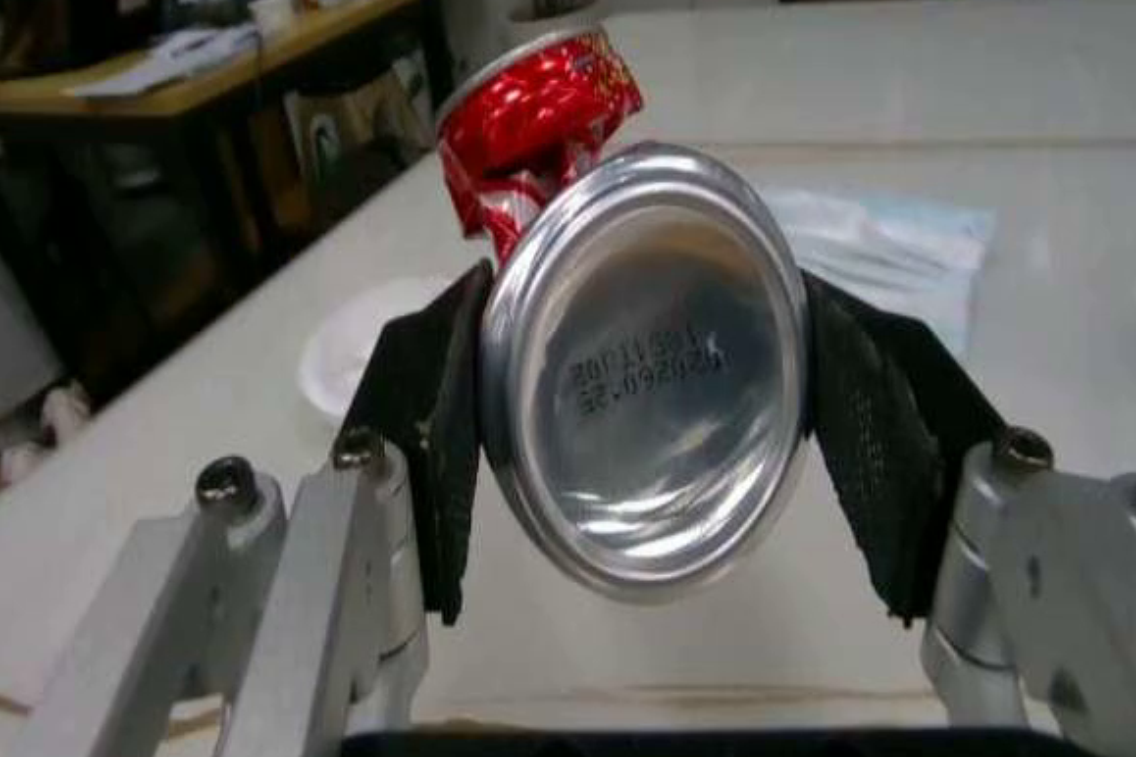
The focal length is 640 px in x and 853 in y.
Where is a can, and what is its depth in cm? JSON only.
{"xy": [644, 328], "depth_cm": 11.5}
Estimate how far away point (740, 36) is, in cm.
67.8
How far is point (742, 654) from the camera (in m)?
0.196
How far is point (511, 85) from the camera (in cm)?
13.4
